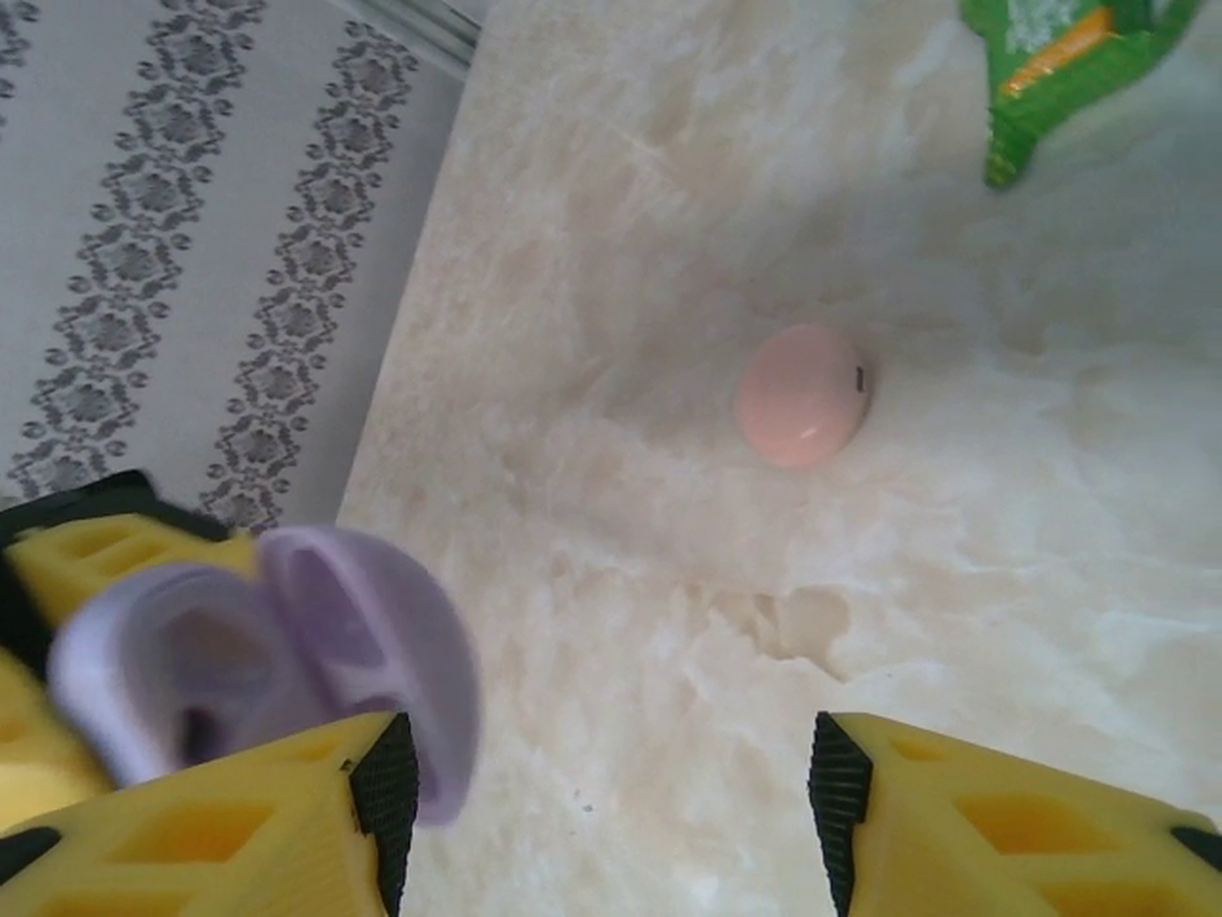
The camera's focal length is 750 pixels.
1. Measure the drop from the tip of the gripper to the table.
0.141 m
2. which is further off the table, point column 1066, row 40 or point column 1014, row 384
point column 1066, row 40
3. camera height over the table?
0.204 m
